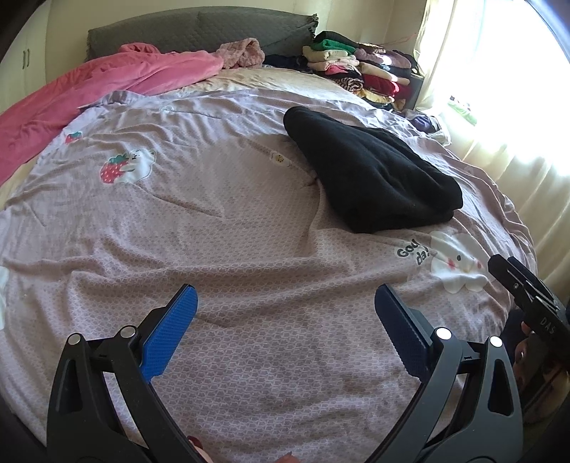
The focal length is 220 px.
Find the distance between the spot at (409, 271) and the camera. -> 0.177 m
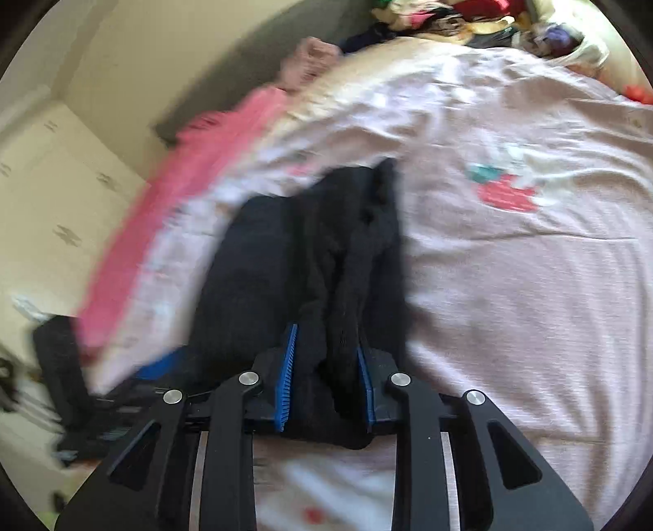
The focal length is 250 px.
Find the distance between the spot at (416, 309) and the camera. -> 0.151 m
